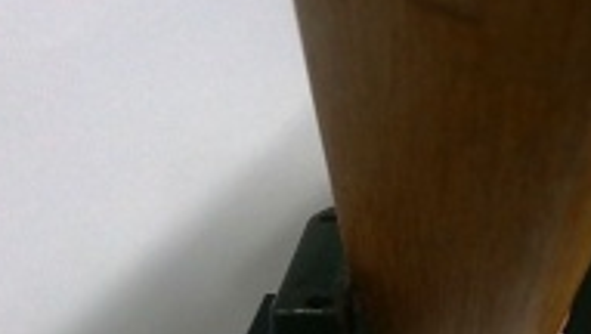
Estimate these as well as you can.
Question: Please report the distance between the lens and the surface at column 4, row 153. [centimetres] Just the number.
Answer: 24.0

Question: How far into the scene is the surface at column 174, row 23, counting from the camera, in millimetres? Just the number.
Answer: 307

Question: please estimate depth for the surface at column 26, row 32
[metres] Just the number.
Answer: 0.287

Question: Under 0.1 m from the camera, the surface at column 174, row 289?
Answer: nope

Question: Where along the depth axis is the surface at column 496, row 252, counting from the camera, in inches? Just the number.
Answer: 2.4

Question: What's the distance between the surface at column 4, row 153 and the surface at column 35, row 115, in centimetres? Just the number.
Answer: 2.0

